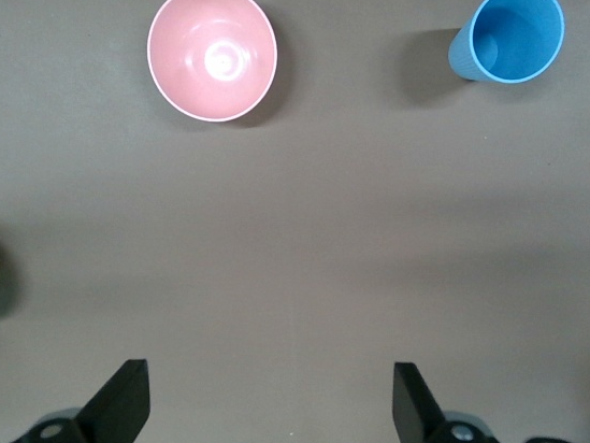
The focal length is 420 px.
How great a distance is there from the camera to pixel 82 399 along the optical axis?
0.592m

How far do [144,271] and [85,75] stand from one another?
0.248m

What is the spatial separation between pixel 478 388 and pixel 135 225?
50.2cm

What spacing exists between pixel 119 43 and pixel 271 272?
12.83 inches

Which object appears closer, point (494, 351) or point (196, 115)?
point (196, 115)

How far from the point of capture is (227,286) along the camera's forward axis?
1.772 ft

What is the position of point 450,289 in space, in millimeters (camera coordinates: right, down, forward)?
(199, 87, 526)

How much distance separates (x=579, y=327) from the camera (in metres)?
0.528

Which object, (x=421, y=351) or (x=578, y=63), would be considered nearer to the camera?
(x=578, y=63)

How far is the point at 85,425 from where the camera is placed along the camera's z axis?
11.3 centimetres

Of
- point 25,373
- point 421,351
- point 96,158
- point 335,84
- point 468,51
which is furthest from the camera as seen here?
point 25,373

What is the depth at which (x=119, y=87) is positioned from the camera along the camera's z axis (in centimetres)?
49.2

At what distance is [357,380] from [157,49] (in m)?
0.474

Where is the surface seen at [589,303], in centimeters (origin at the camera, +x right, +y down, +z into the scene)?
(37.7, 10.5, 52.0)

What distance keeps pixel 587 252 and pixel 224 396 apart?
0.510 metres

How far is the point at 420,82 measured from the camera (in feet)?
1.552

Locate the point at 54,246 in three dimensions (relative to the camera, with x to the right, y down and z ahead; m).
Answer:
(-0.312, 0.033, 0.542)

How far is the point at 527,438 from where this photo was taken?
568mm

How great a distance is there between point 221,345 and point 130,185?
0.787 feet

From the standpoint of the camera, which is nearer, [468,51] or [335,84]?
[468,51]

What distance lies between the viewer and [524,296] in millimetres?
523

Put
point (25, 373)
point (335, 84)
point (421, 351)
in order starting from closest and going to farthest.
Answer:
point (335, 84) < point (421, 351) < point (25, 373)

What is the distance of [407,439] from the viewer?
5.00 inches
